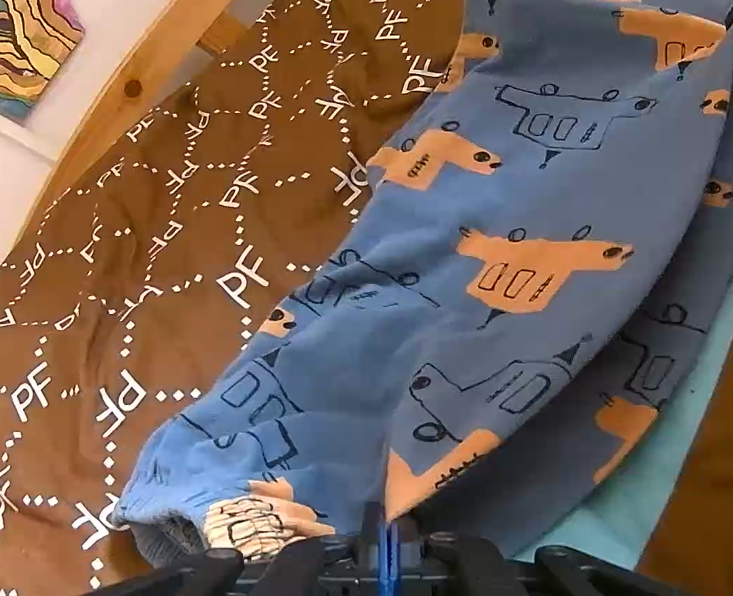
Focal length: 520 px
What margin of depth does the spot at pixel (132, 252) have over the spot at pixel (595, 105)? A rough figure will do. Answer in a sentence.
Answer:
That's about 0.11 meters.
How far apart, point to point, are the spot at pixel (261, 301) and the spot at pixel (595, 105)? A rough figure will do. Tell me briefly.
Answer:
Straight line: 0.20 meters.
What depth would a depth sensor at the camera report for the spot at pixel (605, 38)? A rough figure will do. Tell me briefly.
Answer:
Maybe 0.23 meters.
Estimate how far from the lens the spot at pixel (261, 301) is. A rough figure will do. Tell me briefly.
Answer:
Roughly 0.28 meters.
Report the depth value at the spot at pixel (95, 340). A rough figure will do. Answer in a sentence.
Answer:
It's about 0.28 meters away.
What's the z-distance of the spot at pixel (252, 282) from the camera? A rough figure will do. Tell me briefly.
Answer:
Estimated at 0.29 meters.
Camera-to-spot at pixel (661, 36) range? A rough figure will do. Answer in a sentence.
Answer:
The depth is 0.21 meters.
